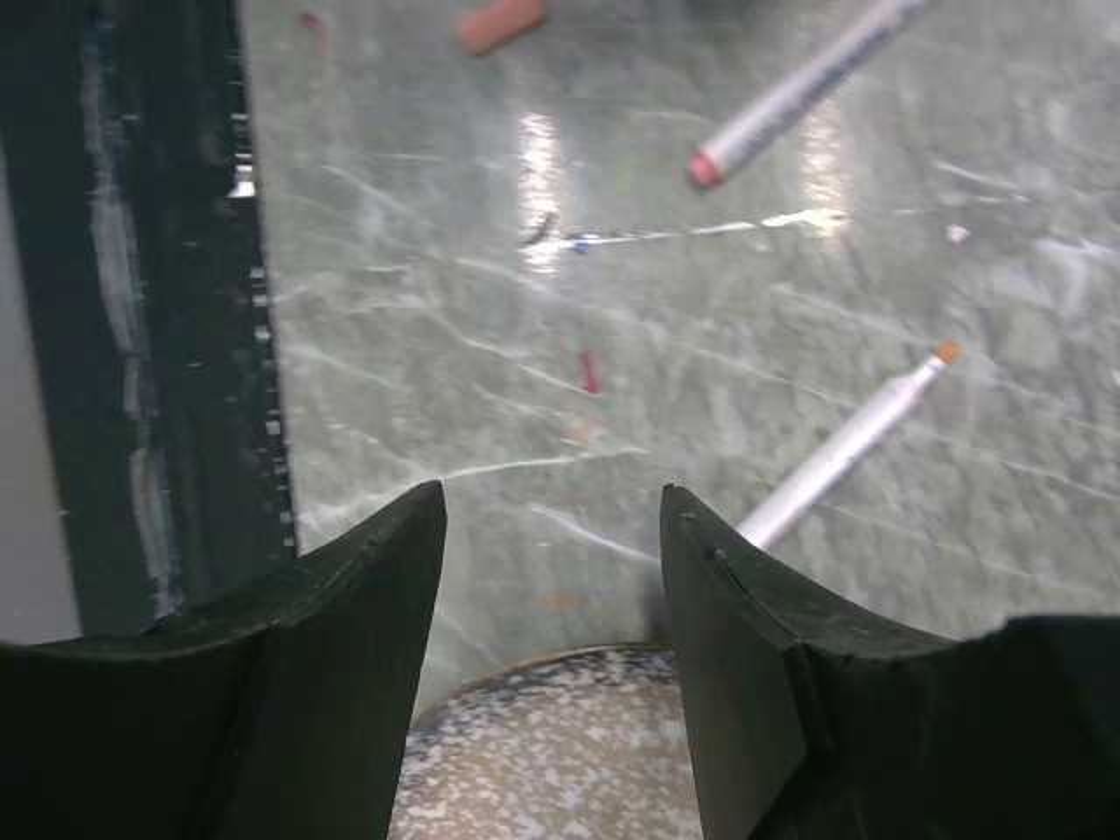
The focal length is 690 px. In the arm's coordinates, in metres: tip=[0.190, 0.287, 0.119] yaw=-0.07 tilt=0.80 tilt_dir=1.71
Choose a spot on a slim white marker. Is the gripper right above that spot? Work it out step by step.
Slim white marker: pixel (753, 130)
Where the gripper would land: (622, 437)
Offset right in the picture: about 0.044 m
Offset up in the picture: about 0.104 m
Picture right, in the arm's axes = (cos(yaw), sin(yaw)) = (cos(-0.07), sin(-0.07)) = (0.998, -0.070)
Picture up, in the arm's axes = (-sin(yaw), cos(yaw)) = (0.070, 0.998)
Move = offset right * picture right + offset up * picture up = 0.044 * (0.998, -0.070) + 0.104 * (0.070, 0.998) = (0.051, 0.101) m
New position = tip + move = (0.190, 0.287) + (0.051, 0.101) = (0.241, 0.388) m
Distance to move = sqrt(0.051^2 + 0.101^2) = 0.113 m
Lined up (within 0.02 m)? 0.113 >= 0.02, so no
